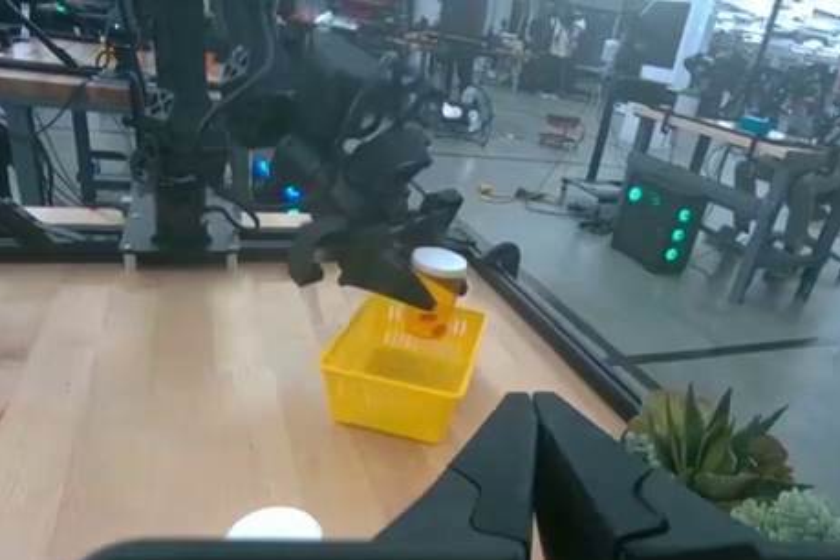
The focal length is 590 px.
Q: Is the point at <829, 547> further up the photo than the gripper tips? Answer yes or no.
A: No.
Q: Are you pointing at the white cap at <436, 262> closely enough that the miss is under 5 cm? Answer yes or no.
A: No.
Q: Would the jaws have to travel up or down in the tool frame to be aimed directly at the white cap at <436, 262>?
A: Down.
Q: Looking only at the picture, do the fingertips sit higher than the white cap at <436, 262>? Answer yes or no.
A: No.
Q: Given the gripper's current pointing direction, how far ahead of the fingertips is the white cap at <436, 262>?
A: Approximately 37.7 cm.
